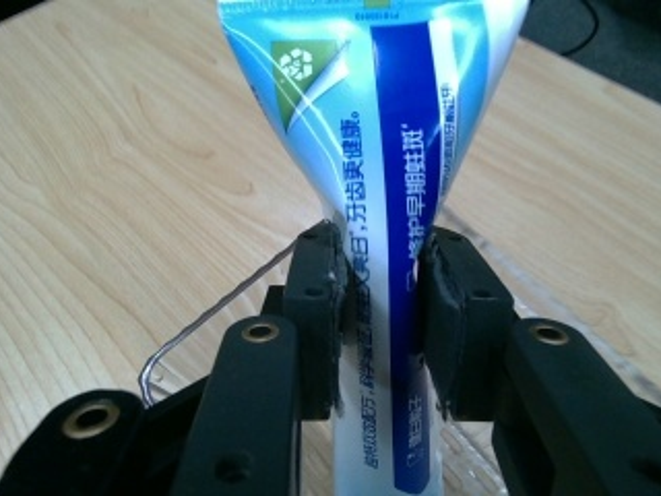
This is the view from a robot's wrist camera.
pixel (595, 251) depth estimate: 24 cm
greater camera distance (pixel (657, 226), pixel (657, 350)): pixel (657, 226)
nearer the camera, pixel (381, 368) or pixel (490, 170): pixel (381, 368)
